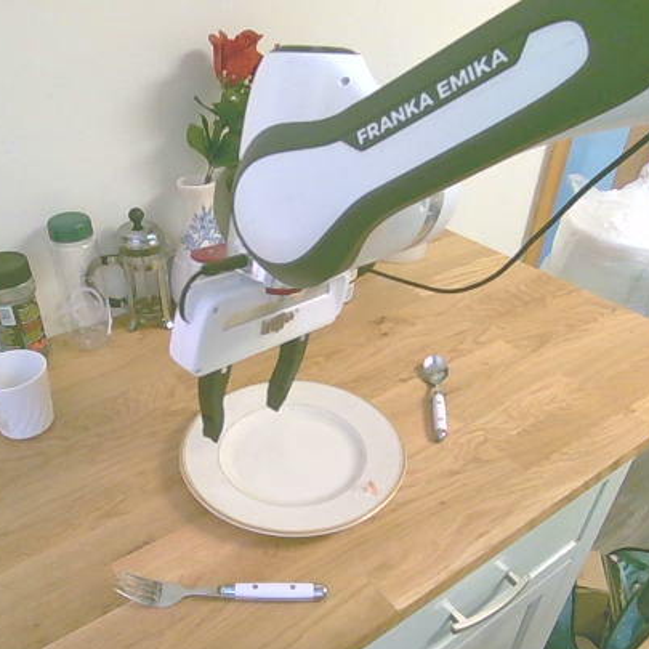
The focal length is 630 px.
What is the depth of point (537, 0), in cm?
27.6
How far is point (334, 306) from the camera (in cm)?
63.1
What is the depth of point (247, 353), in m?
0.568
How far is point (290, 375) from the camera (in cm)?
65.5
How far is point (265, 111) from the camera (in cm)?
45.9
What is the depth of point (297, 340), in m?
0.629
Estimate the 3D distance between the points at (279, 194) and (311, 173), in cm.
2.3
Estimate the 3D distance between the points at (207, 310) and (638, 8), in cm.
32.7
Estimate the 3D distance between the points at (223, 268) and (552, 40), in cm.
28.7
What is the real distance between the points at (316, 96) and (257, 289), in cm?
15.7
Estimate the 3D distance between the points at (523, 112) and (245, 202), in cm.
16.0
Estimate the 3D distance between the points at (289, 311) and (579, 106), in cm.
32.8
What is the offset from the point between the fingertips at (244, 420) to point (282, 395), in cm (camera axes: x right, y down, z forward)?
4.0, -2.7, 0.7
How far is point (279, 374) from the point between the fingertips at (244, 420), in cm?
6.1
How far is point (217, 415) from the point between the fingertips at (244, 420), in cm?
6.5
